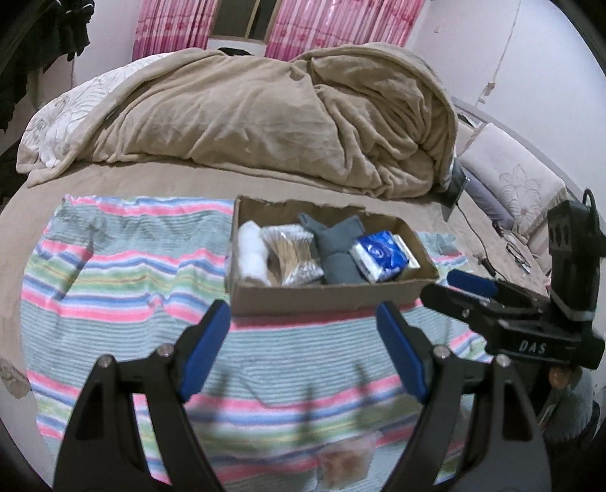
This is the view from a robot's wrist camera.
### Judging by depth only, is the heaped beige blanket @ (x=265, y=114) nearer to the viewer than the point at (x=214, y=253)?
no

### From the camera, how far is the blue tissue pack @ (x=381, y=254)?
approx. 10.8 in

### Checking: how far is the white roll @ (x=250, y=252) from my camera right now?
approx. 9.5 in

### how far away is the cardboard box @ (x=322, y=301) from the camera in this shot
approx. 9.1 in

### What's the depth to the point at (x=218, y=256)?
approx. 10.8 in

